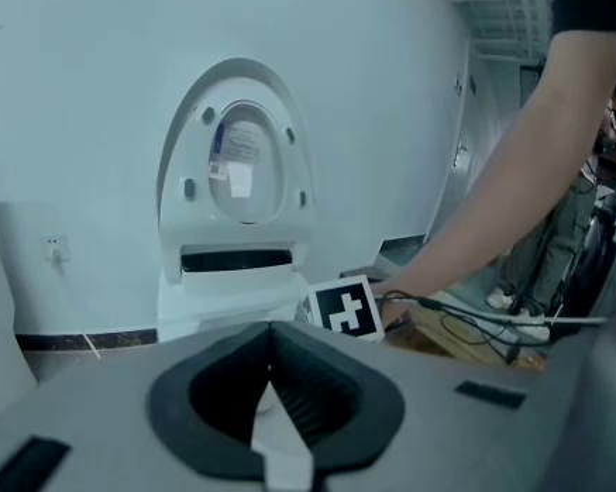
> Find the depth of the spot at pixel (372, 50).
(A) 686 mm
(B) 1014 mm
A
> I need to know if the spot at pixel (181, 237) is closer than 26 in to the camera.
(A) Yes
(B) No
A
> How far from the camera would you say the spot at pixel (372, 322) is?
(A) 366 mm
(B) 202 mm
B
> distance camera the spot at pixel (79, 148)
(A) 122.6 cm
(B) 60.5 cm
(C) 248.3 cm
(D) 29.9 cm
D
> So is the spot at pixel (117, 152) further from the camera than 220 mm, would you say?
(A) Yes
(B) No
A
